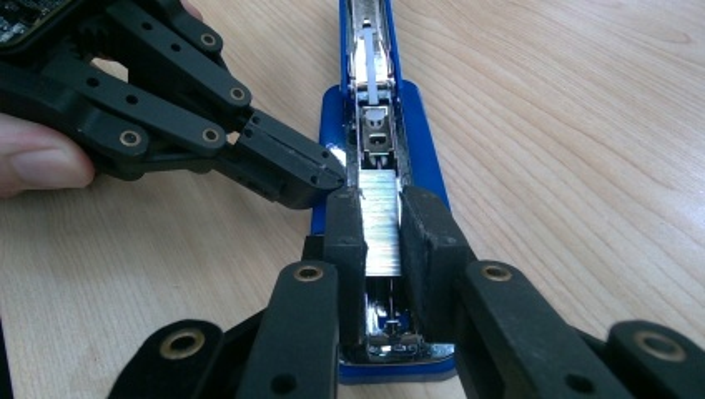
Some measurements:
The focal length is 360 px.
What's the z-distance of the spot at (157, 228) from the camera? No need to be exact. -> 16 cm.
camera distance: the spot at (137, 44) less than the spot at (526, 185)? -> Yes.
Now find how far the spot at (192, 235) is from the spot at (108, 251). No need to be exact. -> 4 cm.
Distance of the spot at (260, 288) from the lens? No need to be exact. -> 14 cm.
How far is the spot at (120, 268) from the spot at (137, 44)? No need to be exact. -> 9 cm.
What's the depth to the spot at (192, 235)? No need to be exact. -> 16 cm.
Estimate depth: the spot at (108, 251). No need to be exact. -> 16 cm.
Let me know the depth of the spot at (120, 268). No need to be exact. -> 15 cm.
